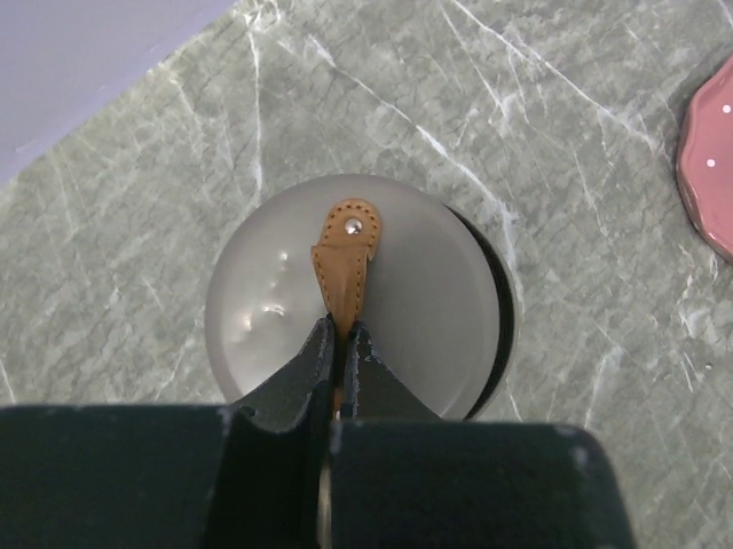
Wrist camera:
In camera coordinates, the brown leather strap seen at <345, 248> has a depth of 142mm.
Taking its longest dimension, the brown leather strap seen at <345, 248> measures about 38mm.
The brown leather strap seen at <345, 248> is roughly 18mm across.
